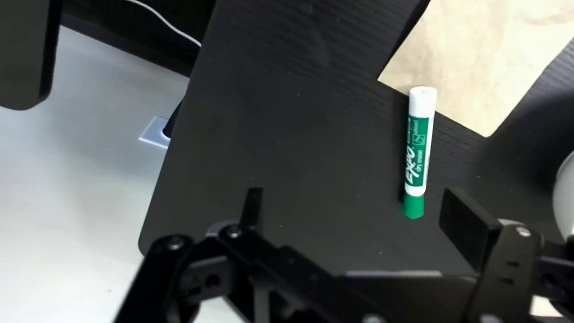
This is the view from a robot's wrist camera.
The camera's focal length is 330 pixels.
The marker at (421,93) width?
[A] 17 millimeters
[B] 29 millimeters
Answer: [A] 17 millimeters
